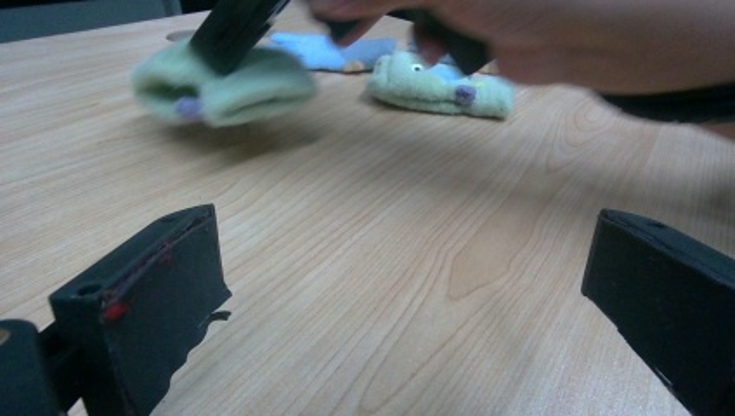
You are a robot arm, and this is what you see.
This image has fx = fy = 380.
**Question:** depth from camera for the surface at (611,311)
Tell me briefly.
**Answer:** 8.3 centimetres.

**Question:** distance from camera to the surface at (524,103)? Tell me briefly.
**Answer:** I'd say 32.1 centimetres.

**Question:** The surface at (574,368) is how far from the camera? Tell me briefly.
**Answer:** I'd say 13.6 centimetres.

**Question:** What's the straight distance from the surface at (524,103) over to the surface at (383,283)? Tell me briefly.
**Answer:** It's about 23.8 centimetres.

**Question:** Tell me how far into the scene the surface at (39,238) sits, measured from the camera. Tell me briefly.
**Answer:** Its depth is about 16.9 centimetres.

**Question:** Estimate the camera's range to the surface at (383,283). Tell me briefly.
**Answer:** Estimated at 16.1 centimetres.

